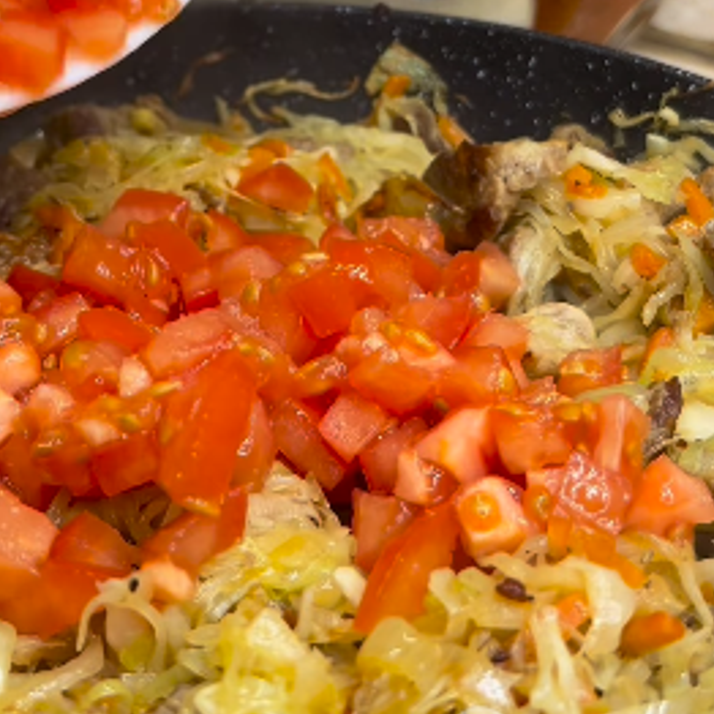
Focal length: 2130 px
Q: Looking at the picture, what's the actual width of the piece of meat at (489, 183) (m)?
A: It measures about 0.021 m.
